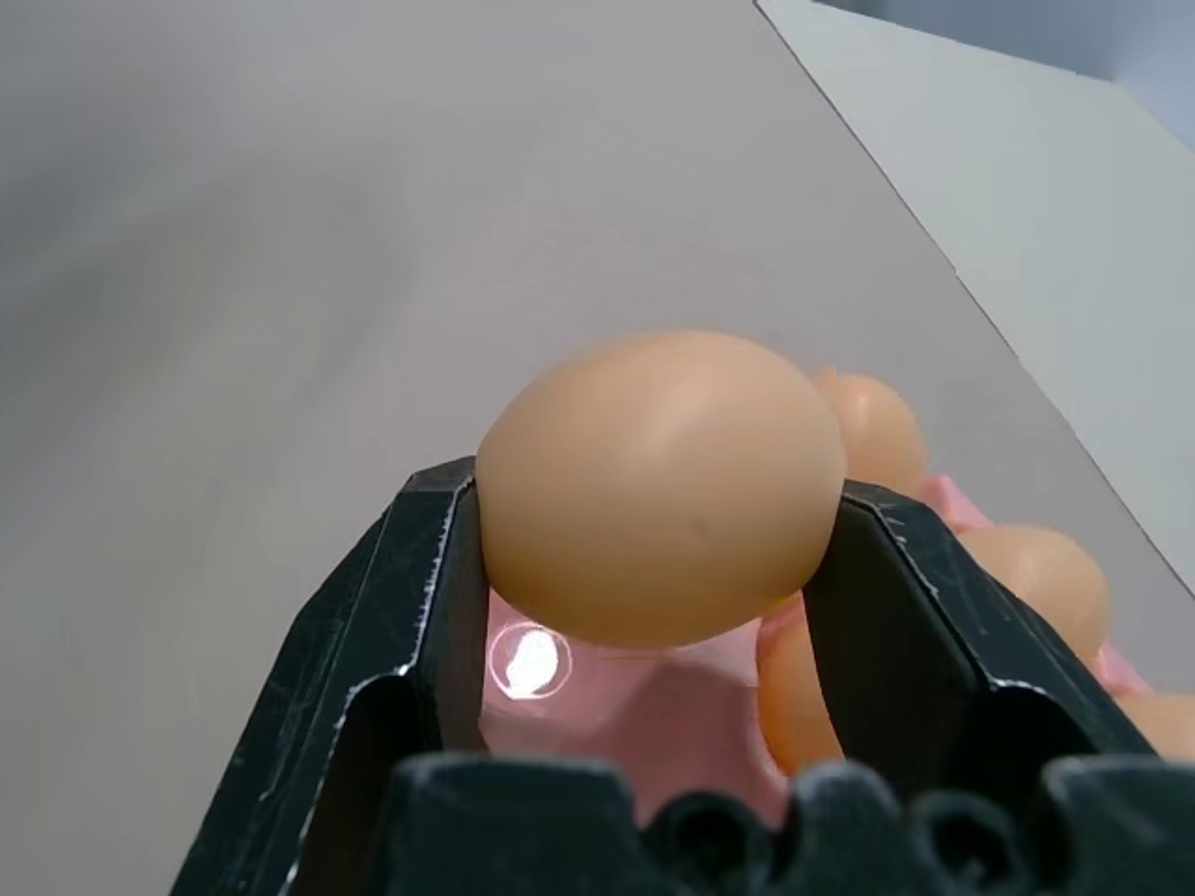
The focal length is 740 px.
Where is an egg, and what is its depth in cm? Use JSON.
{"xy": [661, 475], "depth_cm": 7.9}
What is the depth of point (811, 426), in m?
0.087
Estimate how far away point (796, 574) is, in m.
0.085
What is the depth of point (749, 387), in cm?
8.6
